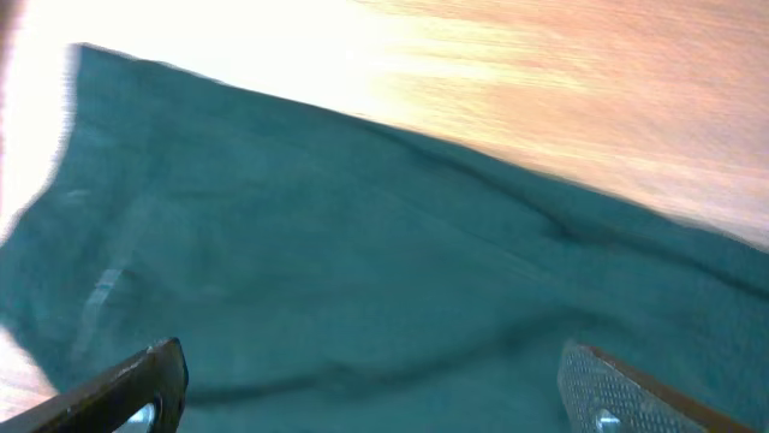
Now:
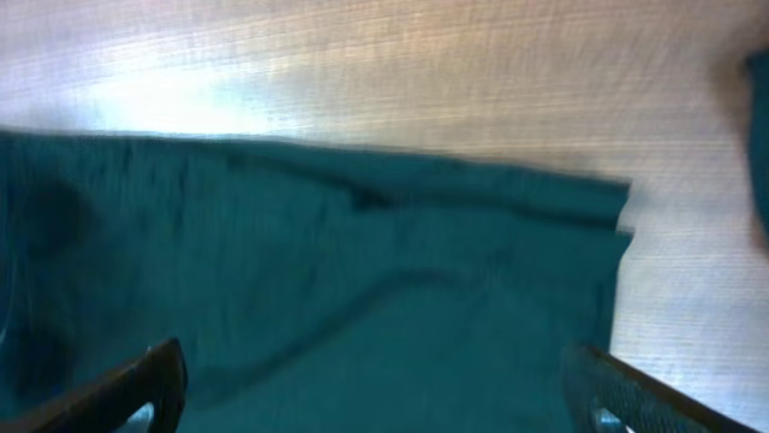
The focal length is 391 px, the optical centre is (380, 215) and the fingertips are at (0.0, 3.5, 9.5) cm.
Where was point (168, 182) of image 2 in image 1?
[339, 160]
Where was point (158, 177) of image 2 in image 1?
[328, 152]
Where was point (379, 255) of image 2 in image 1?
[552, 287]
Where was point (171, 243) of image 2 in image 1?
[324, 222]
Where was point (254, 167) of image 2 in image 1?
[445, 169]
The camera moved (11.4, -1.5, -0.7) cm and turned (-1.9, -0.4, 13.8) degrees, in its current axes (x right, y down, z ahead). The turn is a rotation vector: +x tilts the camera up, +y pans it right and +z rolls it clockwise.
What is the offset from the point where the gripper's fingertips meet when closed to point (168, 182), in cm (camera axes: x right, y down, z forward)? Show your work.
In image 1: (339, 160)
Lens distortion: small
Corrected for the turn = (339, 160) rotated by (1.9, 0.4, -13.8) degrees = (328, 158)
Disparity in x = 328 − 168 = 160 px
Pixels from centre = 328 − 380 = -52 px
Depth = (focal length × move right − pixels from centre × move ahead) / disparity = (391 × 11.4 − (-52) × (-0.7)) / 160 = (4457.4 − 36.4) / 160 = 4421 / 160 = 27.6 cm
Right of the camera = (x − centre x) × depth / focal length = (168 − 380) × 27.6 / 391 = -15.0 cm
Down from the camera = (y − centre y) × depth / focal length = (182 − 215) × 27.6 / 391 = -2.3 cm
Offset = (right, down, depth) − fingertips = (-15.0, -2.3, 27.6) − (0.0, 3.5, 9.5) = (-15.0, -5.8, 18.1) cm
Would the fingertips close on that exact spot? no
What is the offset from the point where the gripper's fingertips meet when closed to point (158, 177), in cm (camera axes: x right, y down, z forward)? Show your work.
In image 1: (328, 152)
Lens distortion: small
Corrected for the turn = (328, 152) rotated by (1.9, 0.4, -13.8) degrees = (315, 153)
Disparity in x = 315 − 158 = 157 px
Pixels from centre = 315 − 380 = -65 px
Depth = (focal length × move right − pixels from centre × move ahead) / disparity = (391 × 11.4 − (-65) × (-0.7)) / 157 = (4457.4 − 45.5) / 157 = 4411.9 / 157 = 28.1 cm
Right of the camera ≈ -16.2 cm
Down from the camera ≈ -2.7 cm
Offset = (right, down, depth) − fingertips = (-16.2, -2.7, 28.1) − (0.0, 3.5, 9.5) = (-16.2, -6.2, 18.6) cm
Would the fingertips close on that exact spot? no
